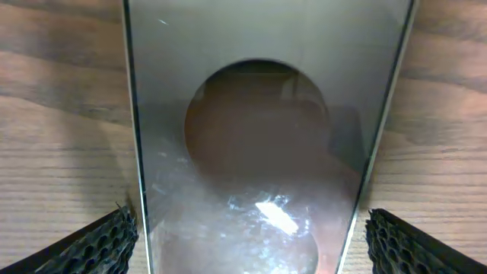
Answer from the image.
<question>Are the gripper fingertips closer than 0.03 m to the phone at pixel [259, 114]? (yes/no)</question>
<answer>no</answer>
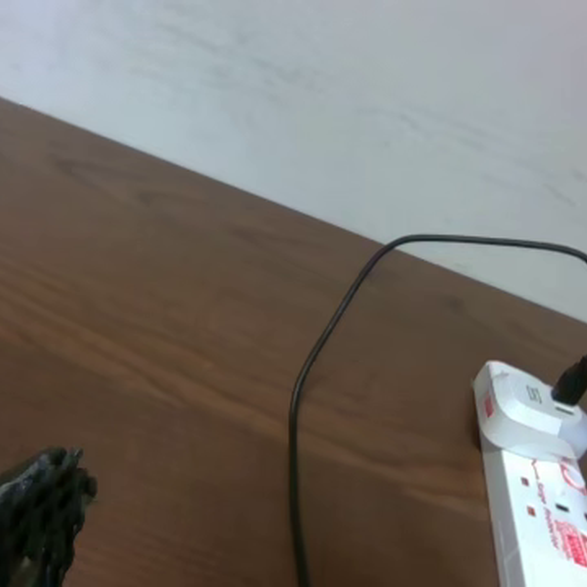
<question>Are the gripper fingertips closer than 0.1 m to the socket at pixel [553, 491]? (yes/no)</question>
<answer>no</answer>
